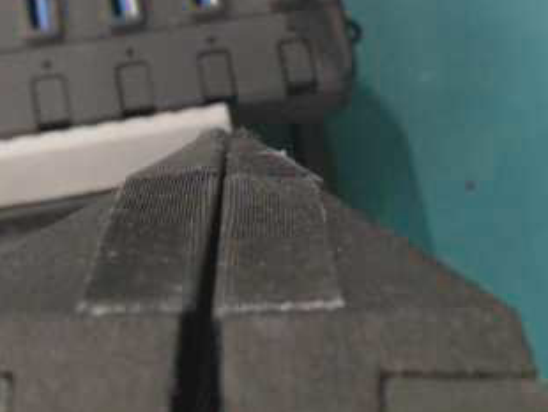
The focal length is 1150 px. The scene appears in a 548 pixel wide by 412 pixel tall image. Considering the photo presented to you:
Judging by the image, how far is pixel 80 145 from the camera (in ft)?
0.90

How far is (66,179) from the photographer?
0.27 meters

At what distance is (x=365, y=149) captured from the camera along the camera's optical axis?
0.34 metres

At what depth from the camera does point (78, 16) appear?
0.29 meters

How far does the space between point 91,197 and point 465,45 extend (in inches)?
5.41

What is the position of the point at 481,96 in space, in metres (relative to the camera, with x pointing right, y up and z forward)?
(0.063, 0.033, 0.347)

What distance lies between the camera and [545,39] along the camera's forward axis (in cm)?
35.3

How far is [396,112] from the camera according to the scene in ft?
1.13

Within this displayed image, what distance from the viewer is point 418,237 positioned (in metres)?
0.33

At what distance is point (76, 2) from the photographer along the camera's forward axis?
0.945ft

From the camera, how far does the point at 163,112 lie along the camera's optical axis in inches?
11.05

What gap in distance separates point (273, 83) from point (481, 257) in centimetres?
8.9

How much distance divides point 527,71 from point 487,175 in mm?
37

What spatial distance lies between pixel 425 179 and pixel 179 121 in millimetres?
90

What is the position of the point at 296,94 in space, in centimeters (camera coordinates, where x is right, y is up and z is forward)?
(0.6, 2.8, 28.7)

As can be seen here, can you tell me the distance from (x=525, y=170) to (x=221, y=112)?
0.351ft

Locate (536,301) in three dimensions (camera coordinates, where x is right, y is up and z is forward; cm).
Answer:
(7.4, -2.7, 32.9)

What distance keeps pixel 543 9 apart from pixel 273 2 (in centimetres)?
10.8
